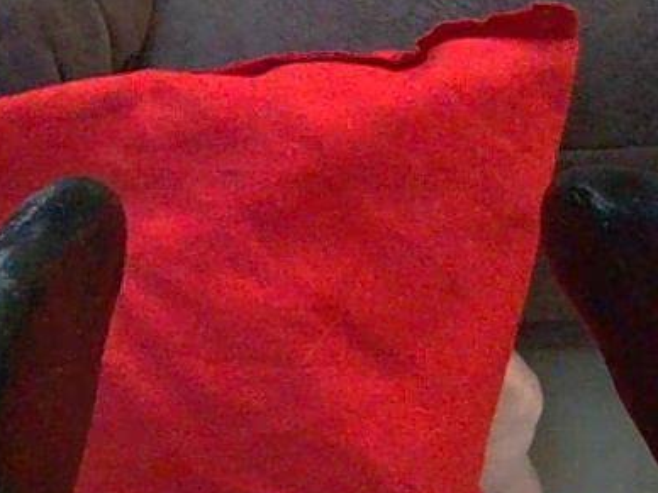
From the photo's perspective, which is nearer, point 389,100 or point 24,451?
point 24,451

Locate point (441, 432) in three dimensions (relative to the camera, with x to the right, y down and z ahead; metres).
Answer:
(0.028, 0.047, 0.178)

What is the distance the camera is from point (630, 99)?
0.216 metres

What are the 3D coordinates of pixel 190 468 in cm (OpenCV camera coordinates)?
(-3.3, 5.2, 16.1)

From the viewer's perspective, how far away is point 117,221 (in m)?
0.098

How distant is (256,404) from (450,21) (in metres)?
0.141

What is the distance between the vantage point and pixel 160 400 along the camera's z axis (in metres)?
0.159

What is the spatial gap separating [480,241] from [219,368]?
8.0 centimetres

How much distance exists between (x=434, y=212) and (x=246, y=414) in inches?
2.83

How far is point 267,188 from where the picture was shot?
0.547 ft

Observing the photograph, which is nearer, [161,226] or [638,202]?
[638,202]

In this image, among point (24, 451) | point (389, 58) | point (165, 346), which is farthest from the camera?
point (389, 58)

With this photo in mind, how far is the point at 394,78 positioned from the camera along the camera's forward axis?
19.2cm

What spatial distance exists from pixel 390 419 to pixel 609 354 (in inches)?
3.39

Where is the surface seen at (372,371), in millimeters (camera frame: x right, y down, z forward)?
(10, 31, 174)

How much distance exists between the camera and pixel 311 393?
0.166 meters

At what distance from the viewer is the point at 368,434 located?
0.550 ft

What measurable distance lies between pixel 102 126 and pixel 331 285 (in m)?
0.070

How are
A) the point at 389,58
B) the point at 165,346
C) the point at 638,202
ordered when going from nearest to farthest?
1. the point at 638,202
2. the point at 165,346
3. the point at 389,58

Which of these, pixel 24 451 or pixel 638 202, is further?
pixel 638 202

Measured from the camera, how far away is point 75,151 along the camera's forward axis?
16.4cm

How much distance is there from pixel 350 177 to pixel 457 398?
2.56 inches

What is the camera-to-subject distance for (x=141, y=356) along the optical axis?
158mm
